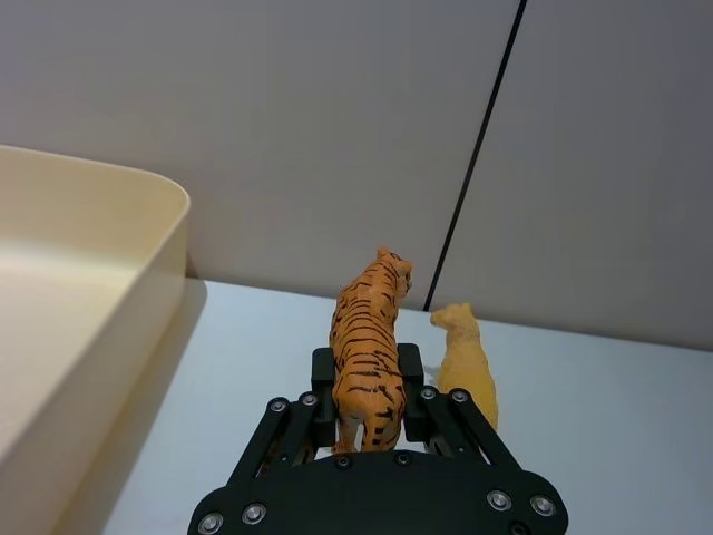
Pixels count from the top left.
[request] Give a pixel on the orange striped tiger toy, and its distance along the optical axis in cm.
[reply] (x=369, y=334), 15.9 cm
[request] Is it more than 10 cm from the camera to the spot at pixel (x=142, y=359)?
[reply] Yes
